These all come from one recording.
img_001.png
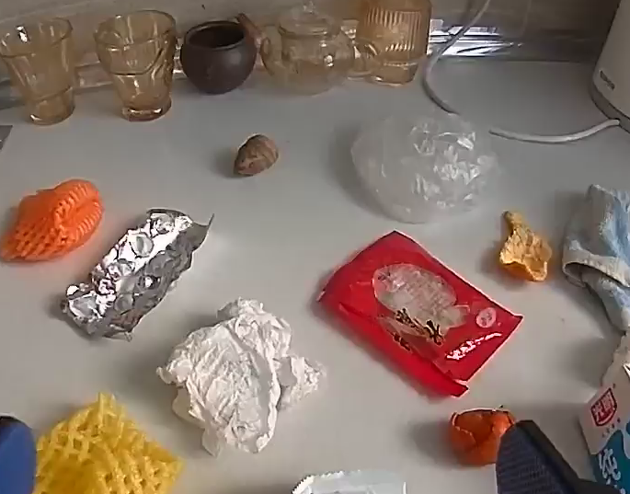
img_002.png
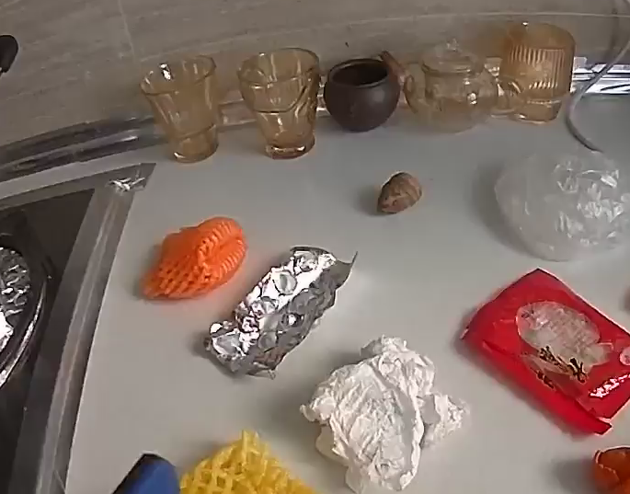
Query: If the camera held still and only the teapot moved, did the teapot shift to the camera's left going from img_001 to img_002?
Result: no
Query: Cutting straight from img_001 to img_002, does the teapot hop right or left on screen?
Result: right
